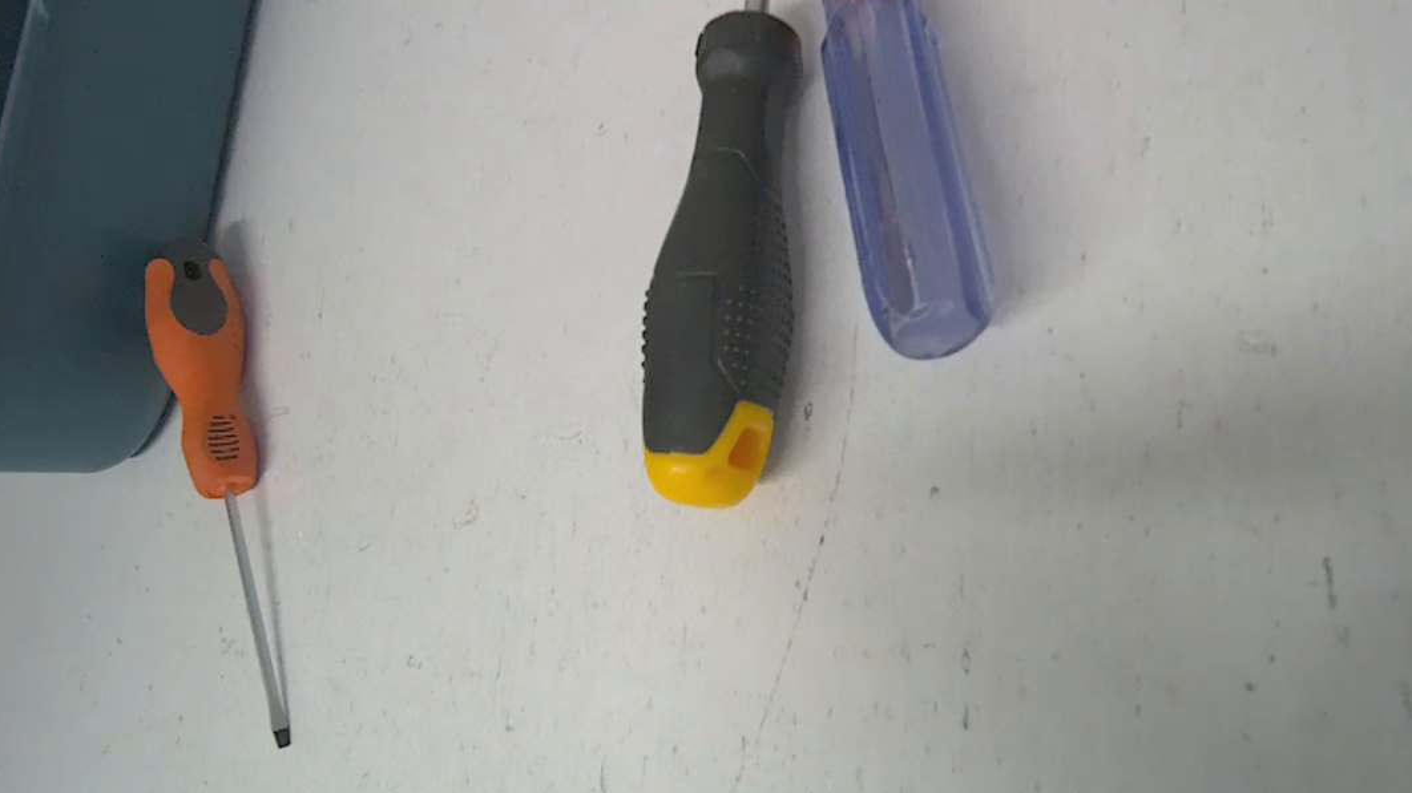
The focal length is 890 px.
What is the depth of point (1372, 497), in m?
0.114
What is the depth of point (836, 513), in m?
0.156
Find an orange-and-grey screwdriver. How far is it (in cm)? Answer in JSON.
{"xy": [197, 322], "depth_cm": 27.2}
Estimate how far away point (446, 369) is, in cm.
22.6
